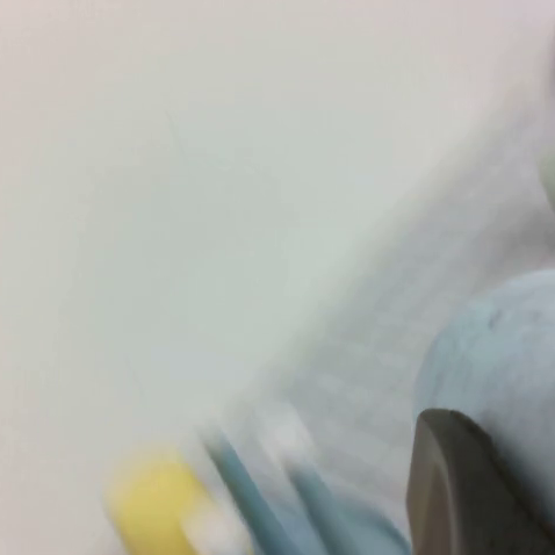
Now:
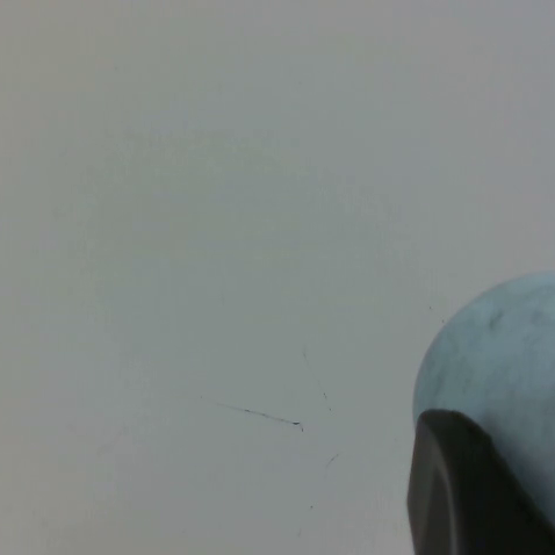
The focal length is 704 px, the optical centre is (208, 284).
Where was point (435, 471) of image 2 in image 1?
on the gripper
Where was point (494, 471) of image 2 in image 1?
on the gripper
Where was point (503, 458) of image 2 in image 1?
on the gripper
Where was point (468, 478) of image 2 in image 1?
on the gripper
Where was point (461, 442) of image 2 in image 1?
on the gripper
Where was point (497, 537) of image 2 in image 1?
on the gripper
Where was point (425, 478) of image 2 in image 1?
on the gripper
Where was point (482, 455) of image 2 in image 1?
on the gripper
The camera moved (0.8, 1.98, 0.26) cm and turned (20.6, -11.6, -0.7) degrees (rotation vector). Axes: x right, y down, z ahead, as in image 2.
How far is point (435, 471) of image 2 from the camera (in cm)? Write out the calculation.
Same point in image 1: it moves with the camera, so can't triangulate
Depth ≈ 10.2 cm
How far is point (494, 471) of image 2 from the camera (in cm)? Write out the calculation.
Same point in image 1: it moves with the camera, so can't triangulate
Depth ≈ 9.1 cm
